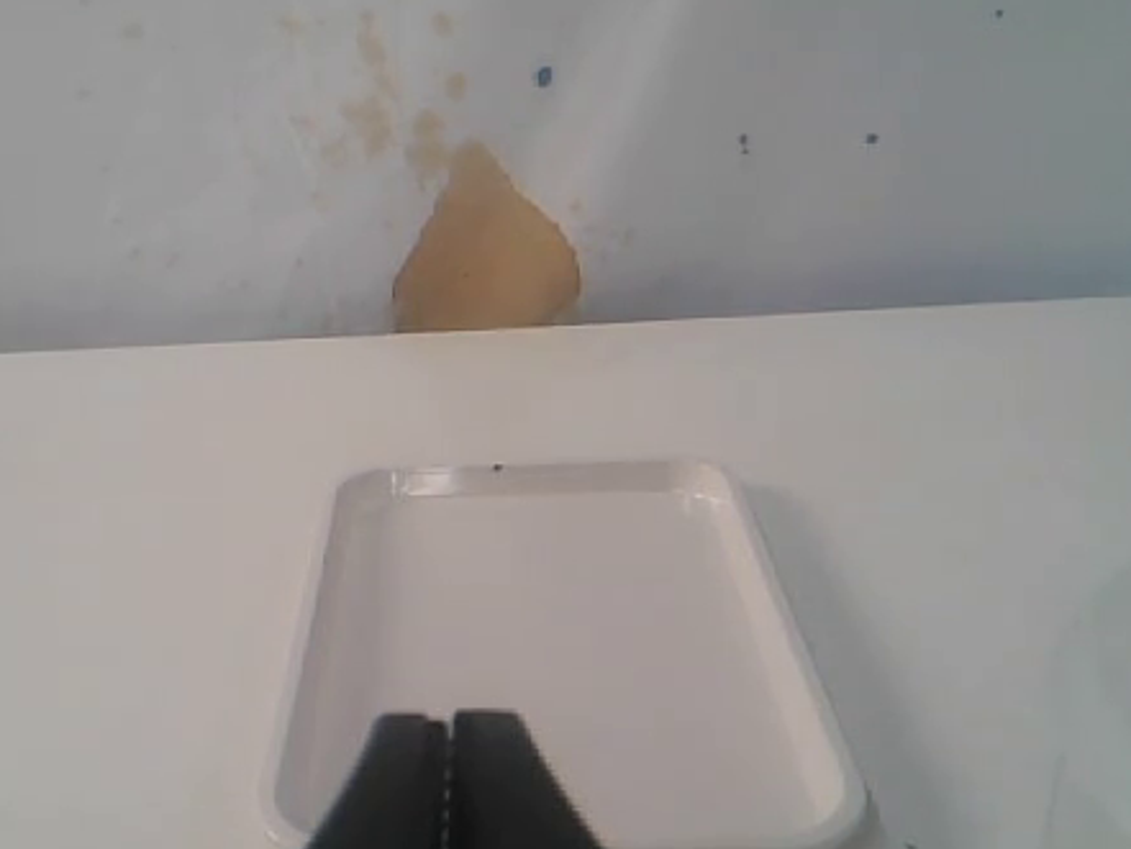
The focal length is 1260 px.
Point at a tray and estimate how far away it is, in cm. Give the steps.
Pixel: (570, 619)
Edges: (296, 661), (809, 661)
Size in pixels = 809 - 296 = 513 px
Real size ≈ 17.3 cm
Depth = focal length · real size / size in pixels = 1260 · 17.3 / 513 = 42.5 cm
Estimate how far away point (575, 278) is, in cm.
73.0
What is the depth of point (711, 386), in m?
0.635
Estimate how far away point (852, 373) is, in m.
0.638
